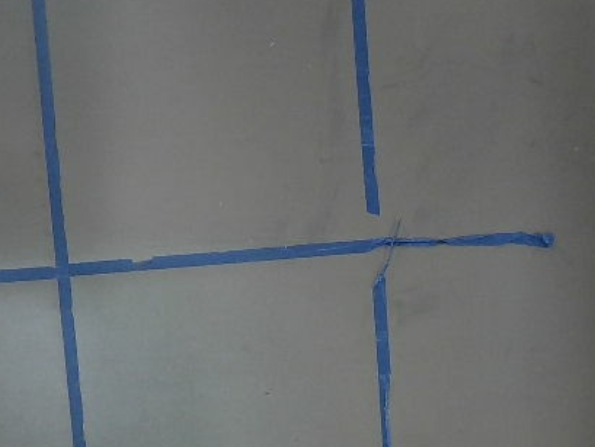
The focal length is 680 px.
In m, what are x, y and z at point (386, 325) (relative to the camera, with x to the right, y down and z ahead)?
(0.069, 0.079, 0.523)

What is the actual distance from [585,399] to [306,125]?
30.5cm

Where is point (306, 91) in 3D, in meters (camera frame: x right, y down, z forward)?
(0.007, -0.100, 0.522)

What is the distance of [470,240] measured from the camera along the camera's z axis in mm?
522

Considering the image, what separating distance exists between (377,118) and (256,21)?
117mm

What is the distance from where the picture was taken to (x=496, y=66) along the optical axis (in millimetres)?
522

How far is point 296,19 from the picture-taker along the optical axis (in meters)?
0.522

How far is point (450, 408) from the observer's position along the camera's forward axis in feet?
1.715

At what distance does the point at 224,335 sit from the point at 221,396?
4.9cm

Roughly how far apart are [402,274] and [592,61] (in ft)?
0.705

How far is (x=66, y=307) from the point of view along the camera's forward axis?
1.714 feet

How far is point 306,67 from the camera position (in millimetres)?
522

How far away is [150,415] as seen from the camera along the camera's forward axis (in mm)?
523

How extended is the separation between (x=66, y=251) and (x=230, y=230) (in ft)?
0.422

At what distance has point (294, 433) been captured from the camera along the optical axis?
52.3cm

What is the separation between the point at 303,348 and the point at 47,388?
0.204m

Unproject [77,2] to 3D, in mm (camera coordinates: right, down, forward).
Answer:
(-166, -167, 522)

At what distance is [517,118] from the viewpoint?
522 millimetres
